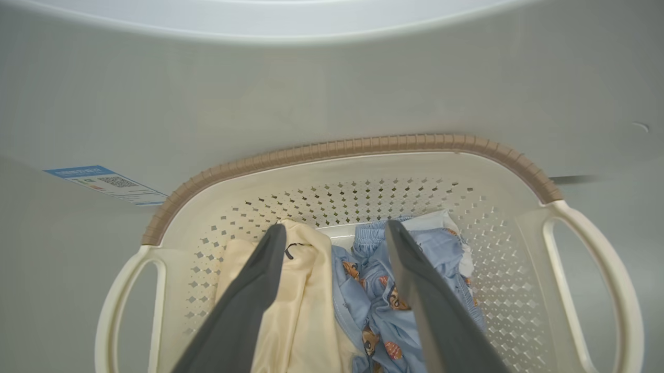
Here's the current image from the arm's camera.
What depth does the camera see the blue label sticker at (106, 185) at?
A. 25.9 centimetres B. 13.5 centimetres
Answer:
A
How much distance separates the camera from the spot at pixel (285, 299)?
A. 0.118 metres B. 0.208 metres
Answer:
B
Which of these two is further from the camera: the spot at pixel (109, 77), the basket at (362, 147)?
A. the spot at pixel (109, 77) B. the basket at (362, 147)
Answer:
B
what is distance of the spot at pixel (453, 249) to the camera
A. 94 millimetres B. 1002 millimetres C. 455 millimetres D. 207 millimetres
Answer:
D
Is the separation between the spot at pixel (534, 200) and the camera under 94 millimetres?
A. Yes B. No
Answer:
B
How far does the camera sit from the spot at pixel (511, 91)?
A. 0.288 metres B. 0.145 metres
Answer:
B
